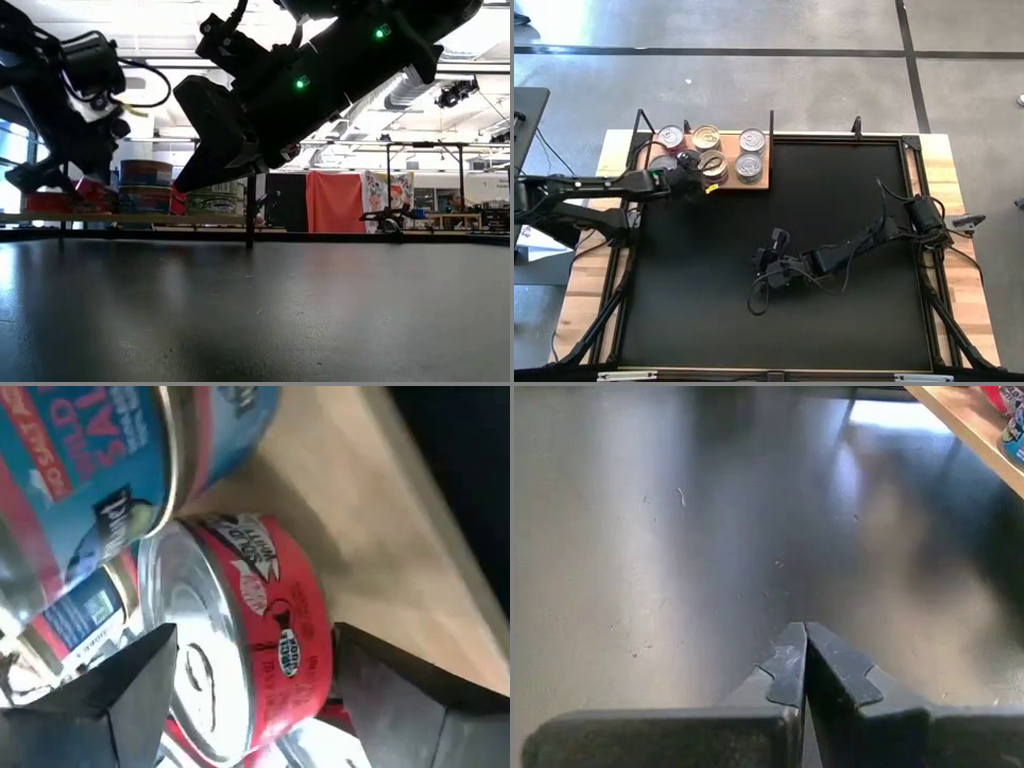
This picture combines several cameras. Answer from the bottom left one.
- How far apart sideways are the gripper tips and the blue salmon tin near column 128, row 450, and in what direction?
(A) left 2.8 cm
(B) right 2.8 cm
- (A)
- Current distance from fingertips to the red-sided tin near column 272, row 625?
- 1.6 cm.
